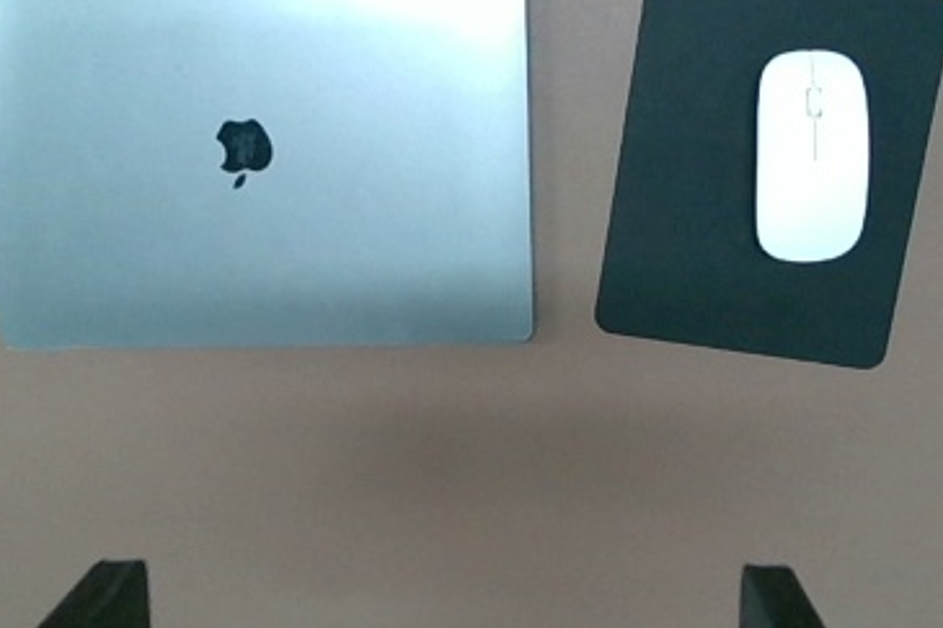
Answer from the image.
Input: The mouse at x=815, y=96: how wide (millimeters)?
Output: 58 mm
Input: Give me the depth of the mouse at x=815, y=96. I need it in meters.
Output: 0.515 m
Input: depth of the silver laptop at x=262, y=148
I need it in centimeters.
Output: 54.0 cm
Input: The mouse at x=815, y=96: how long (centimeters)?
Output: 11.1 cm
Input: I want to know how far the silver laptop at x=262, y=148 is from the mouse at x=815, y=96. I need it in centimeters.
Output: 29.3 cm
